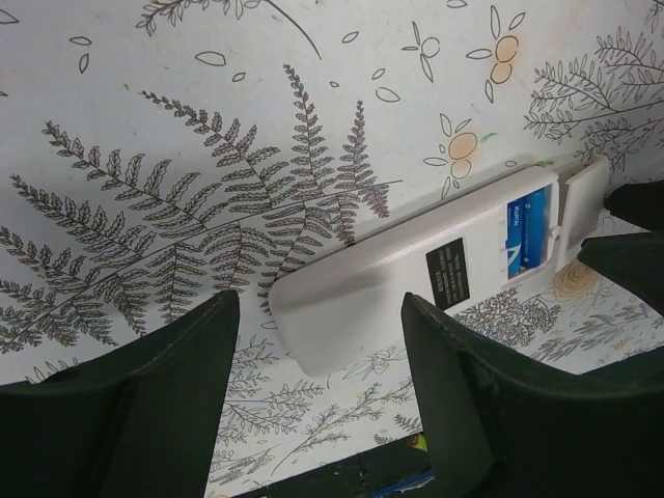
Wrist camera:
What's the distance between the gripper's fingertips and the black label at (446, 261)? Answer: 57 millimeters
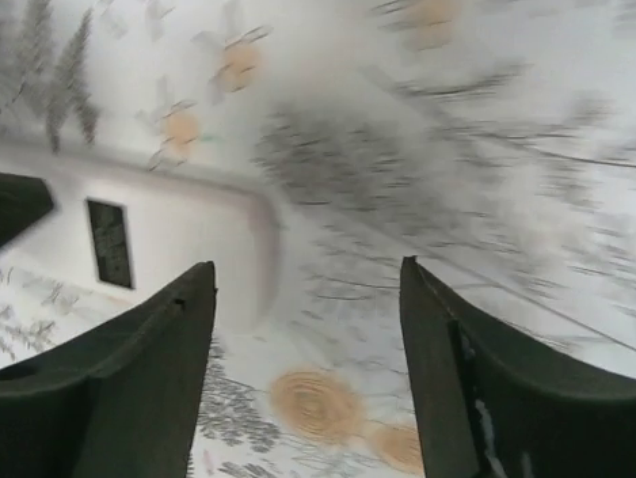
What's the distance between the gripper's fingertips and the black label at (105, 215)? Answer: 88 millimeters
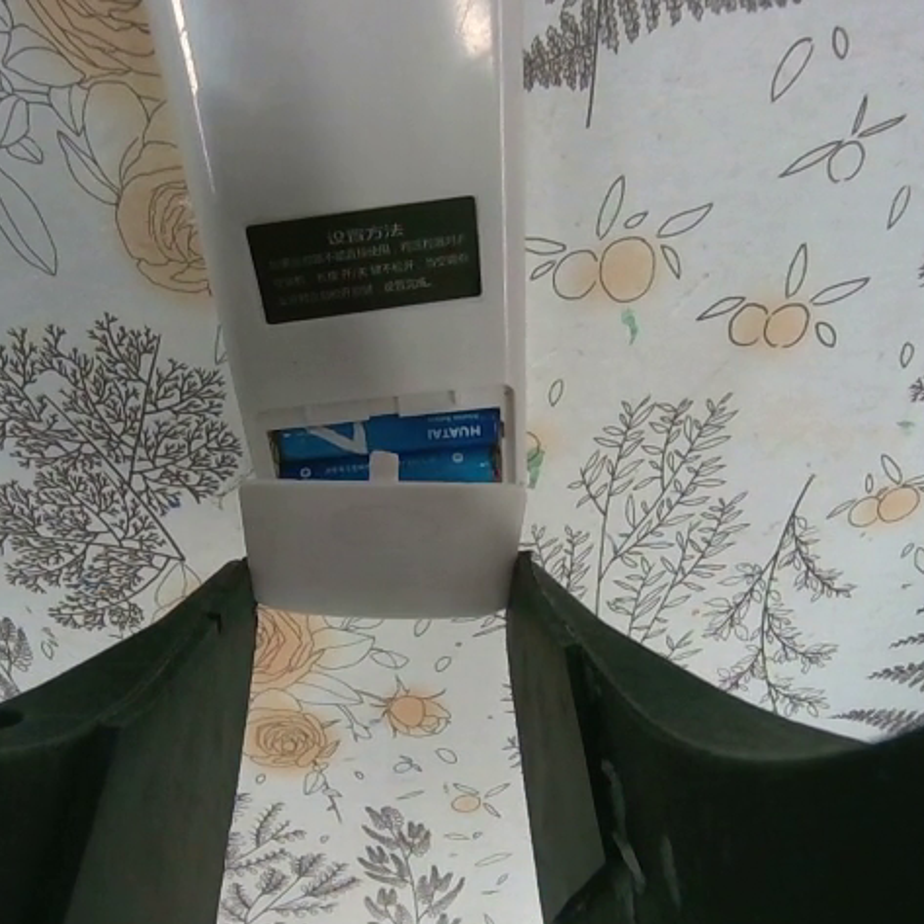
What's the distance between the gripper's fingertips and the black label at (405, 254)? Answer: 60 millimeters
